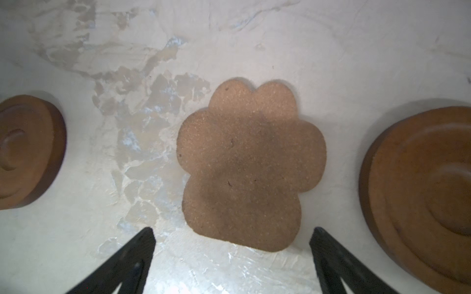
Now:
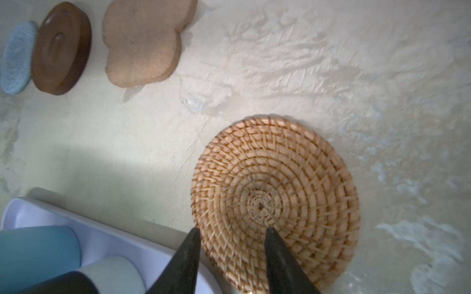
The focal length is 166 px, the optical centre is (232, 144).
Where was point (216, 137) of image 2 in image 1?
out of view
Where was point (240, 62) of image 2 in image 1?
[242, 272]
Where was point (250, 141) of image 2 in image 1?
out of view
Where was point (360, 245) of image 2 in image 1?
out of view
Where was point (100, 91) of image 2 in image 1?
[68, 229]
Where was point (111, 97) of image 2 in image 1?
[81, 242]
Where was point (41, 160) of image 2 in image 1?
out of view
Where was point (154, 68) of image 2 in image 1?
hidden
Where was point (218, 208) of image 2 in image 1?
out of view
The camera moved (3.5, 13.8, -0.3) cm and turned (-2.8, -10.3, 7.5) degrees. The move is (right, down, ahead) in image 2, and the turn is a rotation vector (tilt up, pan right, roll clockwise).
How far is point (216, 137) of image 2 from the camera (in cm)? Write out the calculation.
Same point in image 1: out of view, so can't triangulate
Depth by eye: about 12.4 cm
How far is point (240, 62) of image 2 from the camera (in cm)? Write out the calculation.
Same point in image 1: (242, 272)
Lens distortion: small, but non-square pixels can throw off triangulation
Depth by eye: about 12.6 cm
